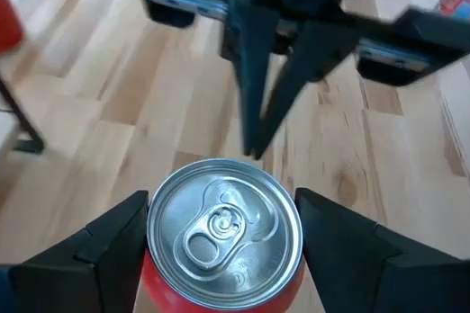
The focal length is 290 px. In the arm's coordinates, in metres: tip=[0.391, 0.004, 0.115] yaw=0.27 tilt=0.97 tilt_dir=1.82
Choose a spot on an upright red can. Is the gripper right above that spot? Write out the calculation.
Upright red can: at (222, 232)
Going straight down, the gripper lands at: (222, 204)
Offset right in the image ≈ 0.000 m
Offset up in the image ≈ -0.011 m
Image right, in the arm's axes = (cos(yaw), sin(yaw)) = (cos(0.27), sin(0.27)) = (0.964, 0.267)
Image up, in the arm's axes = (-sin(yaw), cos(yaw)) = (-0.267, 0.964)
Move = offset right * image right + offset up * image up = 0.000 * (0.964, 0.267) + (-0.011) * (-0.267, 0.964) = (0.003, -0.011) m
Goal = tip + move = (0.391, 0.004) + (0.003, -0.011) = (0.394, -0.007) m
Length of the move = sqrt(0.003^2 + (-0.011)^2) = 0.011 m
Lined up (within 0.02 m)? 0.011 < 0.02, so yes
